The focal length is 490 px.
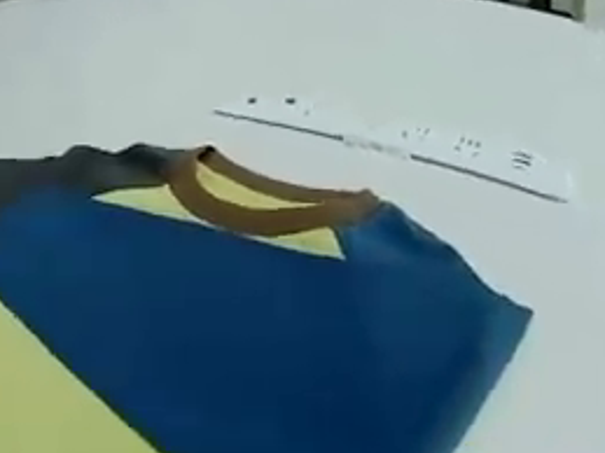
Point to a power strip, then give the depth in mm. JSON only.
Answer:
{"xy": [400, 143], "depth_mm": 363}

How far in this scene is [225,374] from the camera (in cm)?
19.6

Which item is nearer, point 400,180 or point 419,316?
point 419,316

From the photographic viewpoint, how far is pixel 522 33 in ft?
2.062

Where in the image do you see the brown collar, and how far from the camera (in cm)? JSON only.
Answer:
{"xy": [272, 199], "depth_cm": 30.3}

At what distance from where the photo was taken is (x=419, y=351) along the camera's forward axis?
20.5 centimetres

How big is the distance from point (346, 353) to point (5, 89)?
22.01 inches

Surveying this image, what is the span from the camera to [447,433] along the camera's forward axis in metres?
0.172

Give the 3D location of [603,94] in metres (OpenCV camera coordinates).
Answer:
(0.344, -0.143, 0.464)

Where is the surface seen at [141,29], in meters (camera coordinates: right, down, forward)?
(-0.235, -0.307, 0.685)

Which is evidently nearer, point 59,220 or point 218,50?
point 59,220

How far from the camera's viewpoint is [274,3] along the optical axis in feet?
2.520

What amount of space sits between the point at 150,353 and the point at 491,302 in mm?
162

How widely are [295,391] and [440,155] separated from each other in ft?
0.737

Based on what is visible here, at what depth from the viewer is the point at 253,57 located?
53.7 cm

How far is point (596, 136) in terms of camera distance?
38.4 cm

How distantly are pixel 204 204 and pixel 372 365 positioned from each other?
0.148 m

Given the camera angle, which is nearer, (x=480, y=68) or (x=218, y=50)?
(x=480, y=68)

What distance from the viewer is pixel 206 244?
263mm
